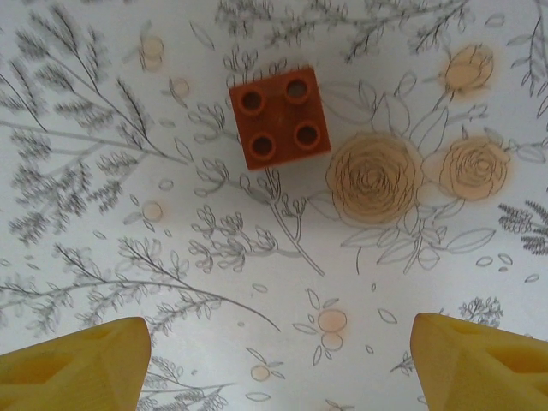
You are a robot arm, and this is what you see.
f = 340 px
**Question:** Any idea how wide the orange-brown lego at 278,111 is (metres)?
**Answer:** 0.031m.

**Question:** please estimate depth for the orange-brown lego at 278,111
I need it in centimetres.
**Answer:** 11.9cm.

